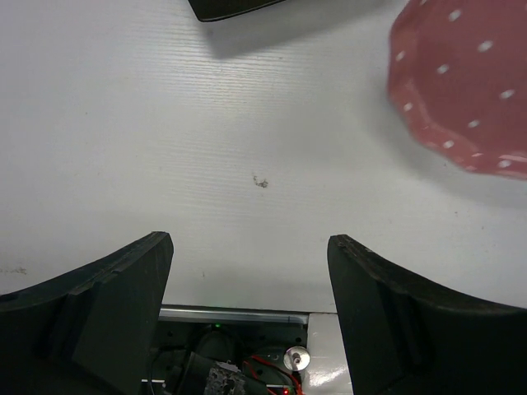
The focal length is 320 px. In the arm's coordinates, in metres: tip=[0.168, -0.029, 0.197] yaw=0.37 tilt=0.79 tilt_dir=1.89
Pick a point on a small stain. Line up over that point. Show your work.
Small stain: pixel (262, 184)
Going straight down, the gripper lands at: (247, 201)
Offset right in the image ≈ 0.015 m
Offset up in the image ≈ 0.018 m
Image right, in the arm's axes = (cos(yaw), sin(yaw)) = (cos(0.37), sin(0.37)) = (0.932, 0.362)
Image up, in the arm's axes = (-sin(yaw), cos(yaw)) = (-0.362, 0.932)
Move = offset right × image right + offset up × image up = 0.015 × (0.932, 0.362) + 0.018 × (-0.362, 0.932) = (0.007, 0.022) m
Target = tip + move = (0.168, -0.029) + (0.007, 0.022) = (0.175, -0.007) m
Distance to move = √(0.007² + 0.022²) = 0.023 m
Lined up already (within 0.02 m)? 0.023 ≥ 0.02, so no
